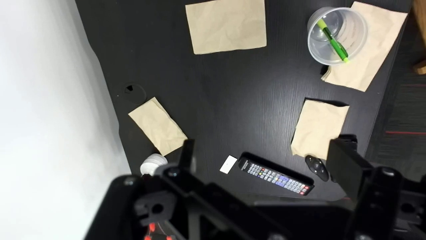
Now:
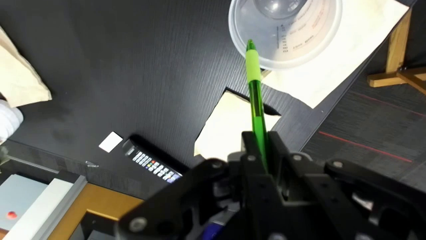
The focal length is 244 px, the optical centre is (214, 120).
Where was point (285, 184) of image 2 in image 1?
on the gripper
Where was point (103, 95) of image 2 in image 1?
[221, 130]
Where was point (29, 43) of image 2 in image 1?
[176, 109]
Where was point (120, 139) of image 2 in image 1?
[235, 159]
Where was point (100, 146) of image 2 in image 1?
[220, 170]
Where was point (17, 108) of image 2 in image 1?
[164, 156]
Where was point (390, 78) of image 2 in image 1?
out of view
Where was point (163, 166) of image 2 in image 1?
[271, 171]
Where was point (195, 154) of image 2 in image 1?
[292, 155]
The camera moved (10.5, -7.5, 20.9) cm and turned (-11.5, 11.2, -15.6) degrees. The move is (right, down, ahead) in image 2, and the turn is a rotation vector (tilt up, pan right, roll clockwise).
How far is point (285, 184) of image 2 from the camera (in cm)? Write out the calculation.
In image 1: it moves with the camera, so can't triangulate
Estimated depth ≈ 13.0 cm
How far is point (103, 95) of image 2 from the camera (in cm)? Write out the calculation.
In image 1: (221, 130)
Lens distortion: small
Corrected for the turn = (221, 130) rotated by (11.5, -11.2, 15.6) degrees = (177, 76)
Parallax in x = 177 - 103 = 74 px
Pixels from centre = 177 - 214 = -37 px
Depth = (focal length * move right - pixels from centre * move ahead) / parallax = (244 * 10.5 - (-37) * 20.9) / 74 = (2562 - (-773.3)) / 74 = 3335.3 / 74 = 45.1 cm
